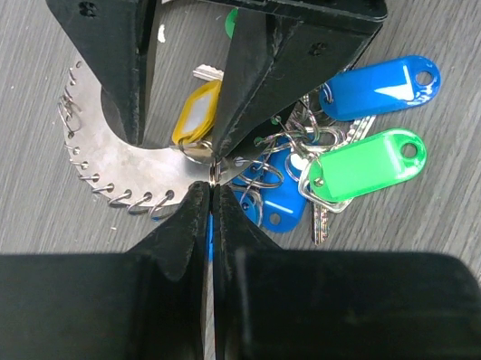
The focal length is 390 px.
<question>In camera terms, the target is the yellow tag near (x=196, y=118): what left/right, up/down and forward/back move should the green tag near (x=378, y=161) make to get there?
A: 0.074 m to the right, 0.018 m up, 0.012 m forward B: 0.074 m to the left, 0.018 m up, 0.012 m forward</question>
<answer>B</answer>
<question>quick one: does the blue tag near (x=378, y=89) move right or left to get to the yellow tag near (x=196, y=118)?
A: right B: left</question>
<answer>B</answer>
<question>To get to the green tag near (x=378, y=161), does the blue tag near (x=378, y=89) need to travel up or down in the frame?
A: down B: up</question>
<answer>A</answer>
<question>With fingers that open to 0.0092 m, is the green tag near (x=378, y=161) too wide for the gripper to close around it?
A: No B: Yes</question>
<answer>B</answer>
